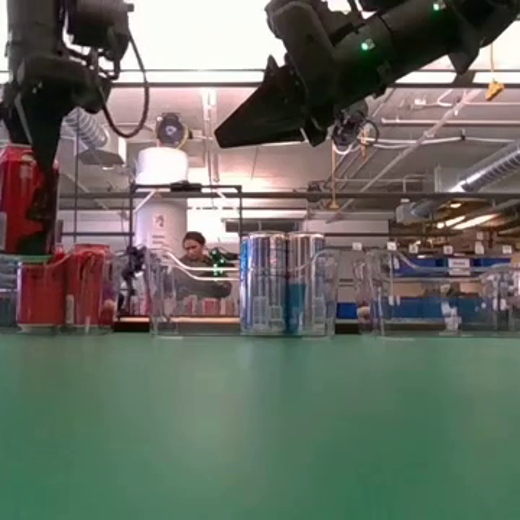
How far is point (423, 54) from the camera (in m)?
0.368
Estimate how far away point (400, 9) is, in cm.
36.1
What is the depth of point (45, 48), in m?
0.507
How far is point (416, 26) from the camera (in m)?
0.357
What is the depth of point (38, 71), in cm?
44.0
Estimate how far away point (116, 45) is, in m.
0.561
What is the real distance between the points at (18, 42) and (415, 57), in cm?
39.5
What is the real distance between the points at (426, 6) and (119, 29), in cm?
34.2
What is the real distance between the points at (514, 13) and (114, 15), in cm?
40.2
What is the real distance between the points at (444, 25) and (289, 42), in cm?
13.6
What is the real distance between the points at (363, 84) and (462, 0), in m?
0.105
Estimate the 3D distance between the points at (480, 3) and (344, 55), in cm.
11.2
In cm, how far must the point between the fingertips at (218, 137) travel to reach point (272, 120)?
5.5
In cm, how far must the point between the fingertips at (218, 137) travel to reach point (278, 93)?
6.4
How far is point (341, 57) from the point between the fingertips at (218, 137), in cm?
11.9
